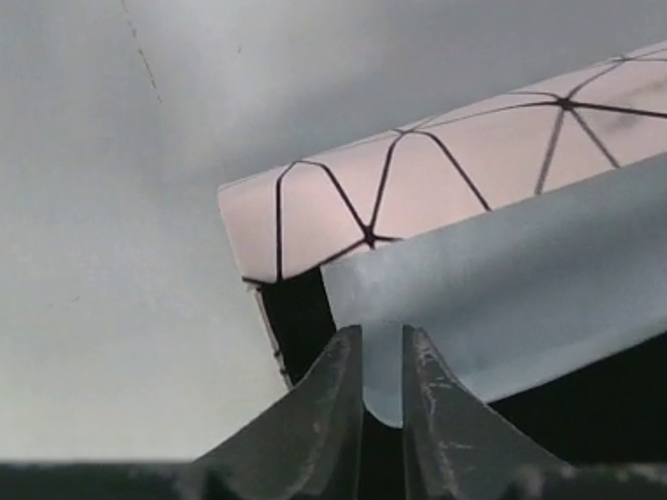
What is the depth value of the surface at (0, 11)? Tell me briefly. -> Measured from the camera, the surface at (0, 11) is 154 millimetres away.
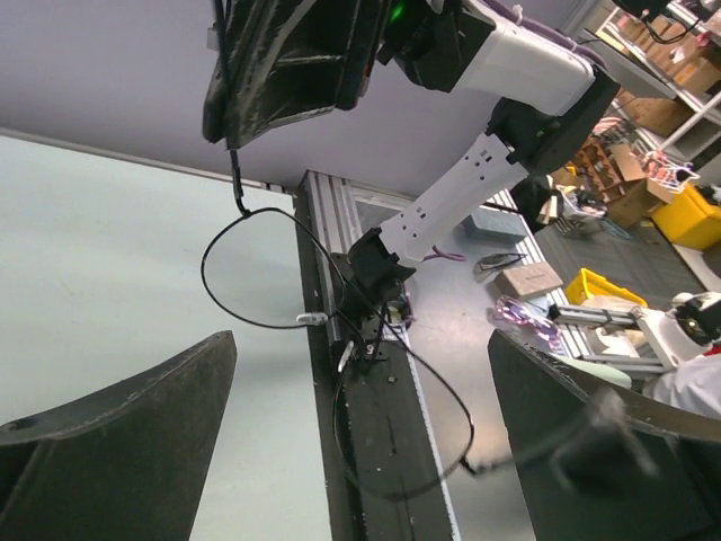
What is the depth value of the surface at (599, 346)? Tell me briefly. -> Measured from the camera, the surface at (599, 346) is 935 millimetres away.
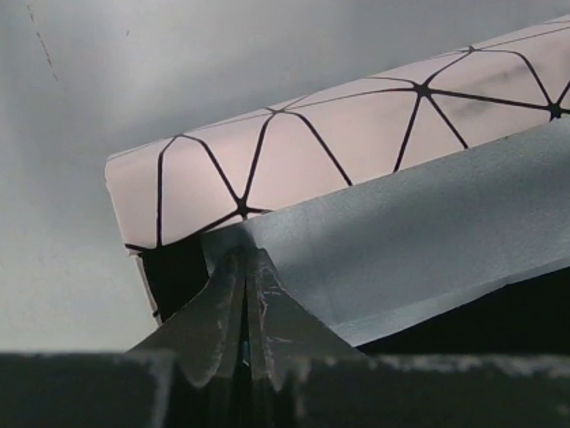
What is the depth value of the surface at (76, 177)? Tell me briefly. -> Measured from the camera, the surface at (76, 177) is 139 millimetres away.
